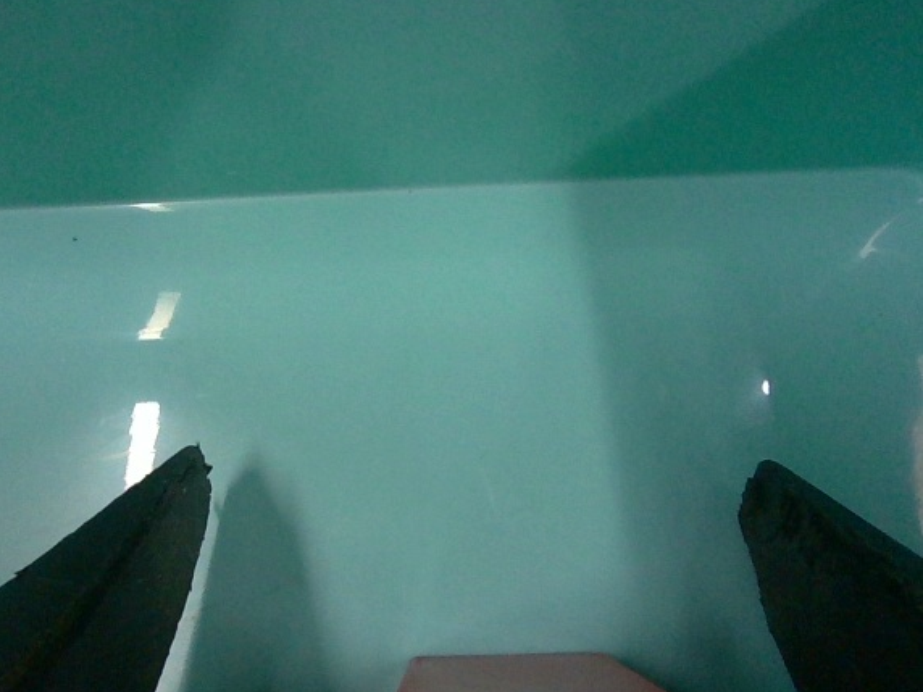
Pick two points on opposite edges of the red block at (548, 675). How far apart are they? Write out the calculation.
Real size ~ 3.4 cm
Edge pixels: (404, 675), (641, 675)
Size in the image = 641 - 404 = 237 px
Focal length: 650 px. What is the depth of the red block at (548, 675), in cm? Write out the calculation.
Distance from the camera = focal length * real size / size in the image = 650 * 3.4 / 237 = 9.3 cm
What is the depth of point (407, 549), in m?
0.103
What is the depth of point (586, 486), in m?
0.105
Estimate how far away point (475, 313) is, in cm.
11.6
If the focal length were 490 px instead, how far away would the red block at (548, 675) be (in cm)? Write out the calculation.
Distance from the camera = focal length * real size / size in the image = 490 * 3.4 / 237 = 7.0 cm
